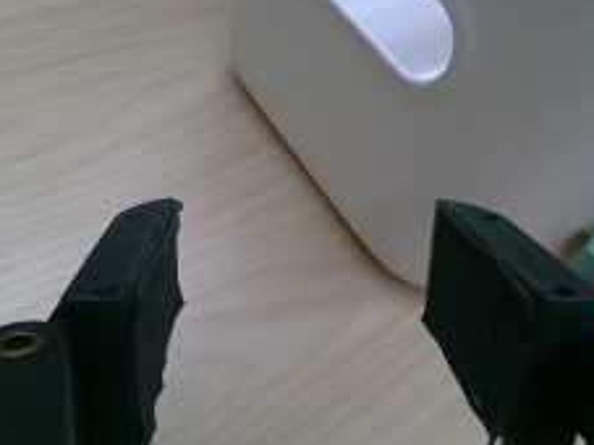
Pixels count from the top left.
Input: Tell me the distance between the camera and point <66, 48>. Use a full sentence.
Output: From the look of it, point <66, 48> is 10.5 in from the camera.
Input: Could you estimate how far point <299, 391> is from the camera? Use a full sentence.
Output: From the look of it, point <299, 391> is 7.8 in from the camera.
Input: Tell me the distance from the viewpoint to point <385, 331>. Use a full sentence.
Output: From the lens, point <385, 331> is about 8.7 in away.
Input: distance from camera to point <189, 19>? Use a full sentence.
Output: The distance between the lens and point <189, 19> is 11.7 in.
Input: What depth would a depth sensor at the camera report for point <208, 401>? Use a full sentence.
Output: Point <208, 401> appears at a camera distance of 7.5 in.
